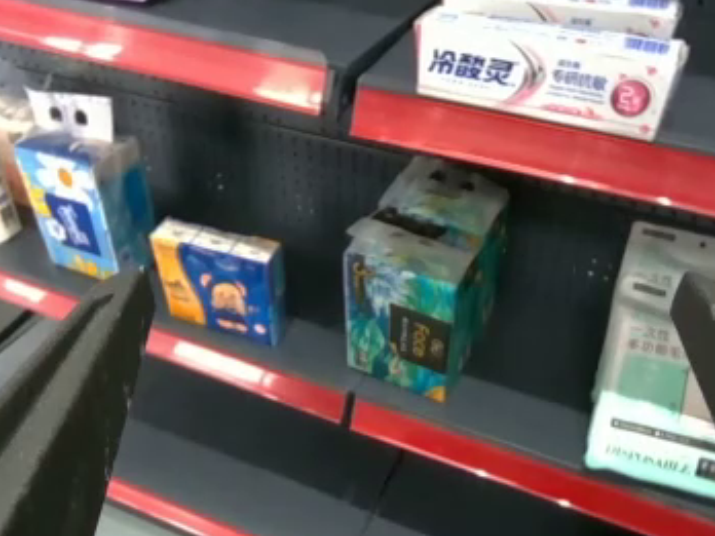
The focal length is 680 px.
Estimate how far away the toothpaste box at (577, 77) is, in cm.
49.1
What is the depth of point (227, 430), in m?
1.186
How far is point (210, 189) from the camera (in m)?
1.018
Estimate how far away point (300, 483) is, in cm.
111.2
